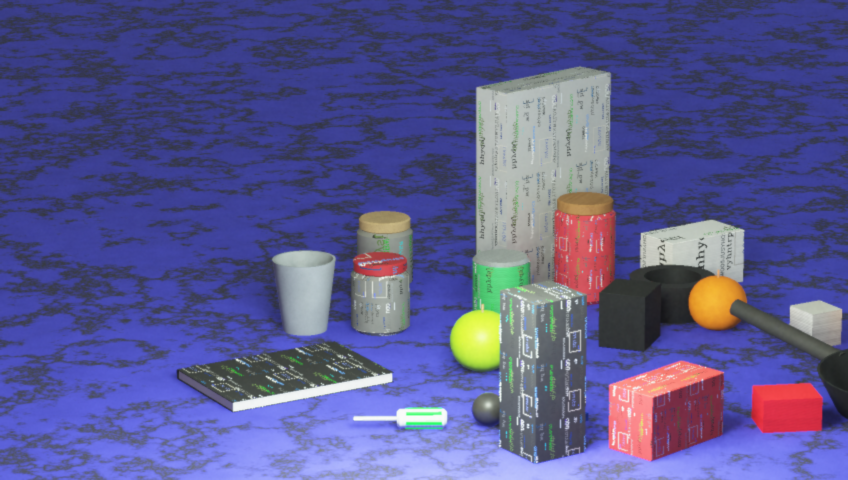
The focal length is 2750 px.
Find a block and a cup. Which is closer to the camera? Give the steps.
Block: at (786, 408), depth ≈ 316.8 cm
Cup: at (304, 290), depth ≈ 352.4 cm
Compare the depths: 316.8 < 352.4
Closer to the camera: block
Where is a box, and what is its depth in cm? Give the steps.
Position in the image: (666, 410)
Endpoints: (609, 430), (723, 391)
Size in pixels = √((723 - 609)² + (430 - 391)²) = 120 px
Physical size ≈ 14.3 cm
Distance = focal length · physical size / size in pixels = 2750 · 14.3 / 120 = 327.7 cm
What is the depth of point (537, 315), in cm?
302.9
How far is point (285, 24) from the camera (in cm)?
563.5
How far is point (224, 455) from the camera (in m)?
3.11
